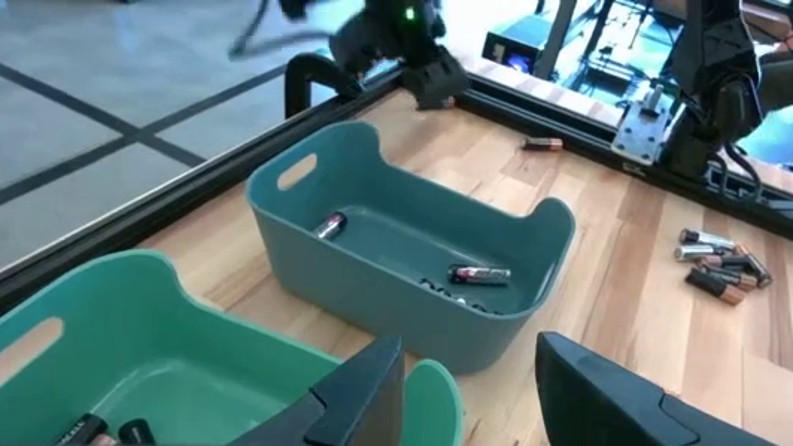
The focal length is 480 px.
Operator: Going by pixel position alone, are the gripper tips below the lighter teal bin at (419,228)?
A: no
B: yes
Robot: B
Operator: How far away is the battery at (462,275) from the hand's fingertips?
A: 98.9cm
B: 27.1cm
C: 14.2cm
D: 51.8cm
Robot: B
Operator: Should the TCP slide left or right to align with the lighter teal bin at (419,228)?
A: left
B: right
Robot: A
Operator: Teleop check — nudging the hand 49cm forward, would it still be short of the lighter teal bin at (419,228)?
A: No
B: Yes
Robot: A
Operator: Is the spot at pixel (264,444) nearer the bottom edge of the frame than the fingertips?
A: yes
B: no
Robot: A
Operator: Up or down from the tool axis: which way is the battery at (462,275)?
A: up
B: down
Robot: B
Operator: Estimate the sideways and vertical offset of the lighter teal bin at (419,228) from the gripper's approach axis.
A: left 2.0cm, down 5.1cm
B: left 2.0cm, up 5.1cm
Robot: A
